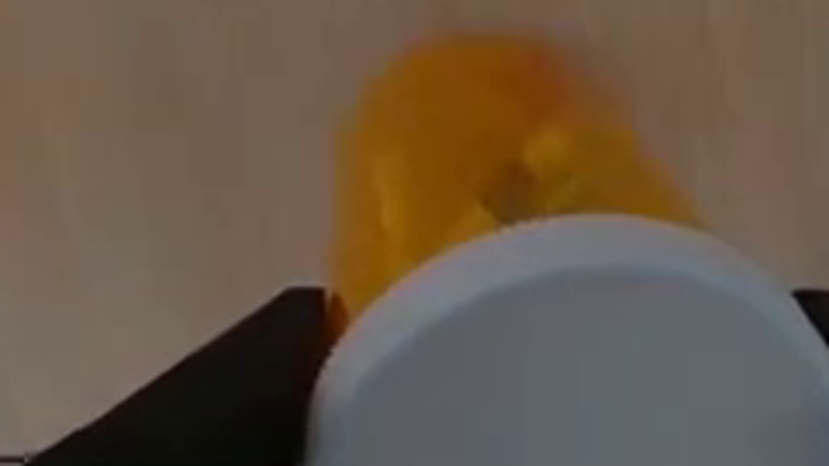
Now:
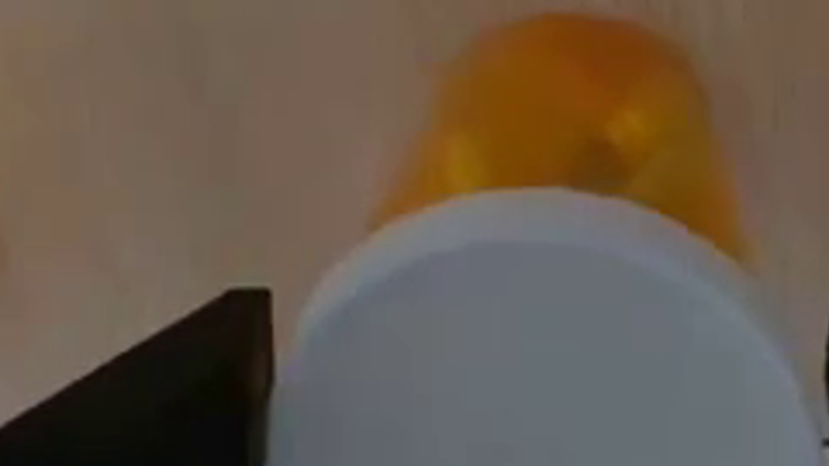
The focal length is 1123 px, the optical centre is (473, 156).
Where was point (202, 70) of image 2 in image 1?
[165, 21]
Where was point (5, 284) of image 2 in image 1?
out of view
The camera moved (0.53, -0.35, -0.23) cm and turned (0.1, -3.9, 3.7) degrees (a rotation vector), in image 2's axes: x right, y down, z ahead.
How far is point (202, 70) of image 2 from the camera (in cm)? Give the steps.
Match in image 1: (165, 21)
Lens distortion: small
Without the rotation = (165, 21) rotated by (-0.1, 3.9, -3.7) degrees = (238, 43)
Shift in x = 238 - 202 = 36 px
Pixels from centre = 238 - 473 = -235 px
Depth = (focal length * move right - pixels from centre * move ahead) / shift = (1123 * 0.53 - (-235) * (-0.23)) / 36 = (595.19 - 54.05) / 36 = 541.14 / 36 = 15.0 cm
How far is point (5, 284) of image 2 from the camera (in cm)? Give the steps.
Match in image 1: out of view, so can't triangulate
Estimated depth ~ 16.8 cm
